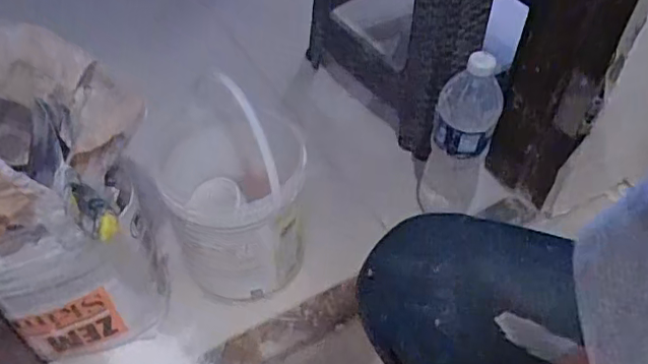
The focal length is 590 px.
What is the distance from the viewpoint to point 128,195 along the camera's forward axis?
0.60 m

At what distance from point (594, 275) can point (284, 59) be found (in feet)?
2.34

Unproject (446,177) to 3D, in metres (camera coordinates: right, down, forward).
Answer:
(0.158, -0.006, 0.763)

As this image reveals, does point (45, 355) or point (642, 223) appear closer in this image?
point (642, 223)

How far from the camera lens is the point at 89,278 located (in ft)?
2.00

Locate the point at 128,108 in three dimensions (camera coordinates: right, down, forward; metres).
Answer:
(-0.187, -0.071, 0.564)

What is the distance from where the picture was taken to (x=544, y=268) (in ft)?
1.42

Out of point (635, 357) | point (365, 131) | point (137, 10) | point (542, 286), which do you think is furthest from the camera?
point (137, 10)

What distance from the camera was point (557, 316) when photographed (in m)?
0.41

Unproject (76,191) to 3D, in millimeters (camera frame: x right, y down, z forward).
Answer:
(-209, 8, 497)

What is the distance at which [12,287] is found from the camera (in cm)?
56.7

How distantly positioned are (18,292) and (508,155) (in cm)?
60.4

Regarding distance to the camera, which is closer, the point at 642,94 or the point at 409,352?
the point at 409,352

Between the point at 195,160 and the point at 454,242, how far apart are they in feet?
1.28

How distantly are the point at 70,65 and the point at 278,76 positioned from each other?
1.401 feet

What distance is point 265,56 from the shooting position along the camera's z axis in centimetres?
93.2

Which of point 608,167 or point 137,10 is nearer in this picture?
point 608,167

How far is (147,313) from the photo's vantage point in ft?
2.29

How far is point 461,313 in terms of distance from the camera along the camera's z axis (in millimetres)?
421

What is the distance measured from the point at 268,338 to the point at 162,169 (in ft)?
0.80

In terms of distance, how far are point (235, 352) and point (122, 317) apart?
0.14 metres

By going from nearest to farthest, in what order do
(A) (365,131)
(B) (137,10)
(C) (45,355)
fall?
(C) (45,355) → (A) (365,131) → (B) (137,10)

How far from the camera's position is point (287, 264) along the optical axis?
2.551 feet
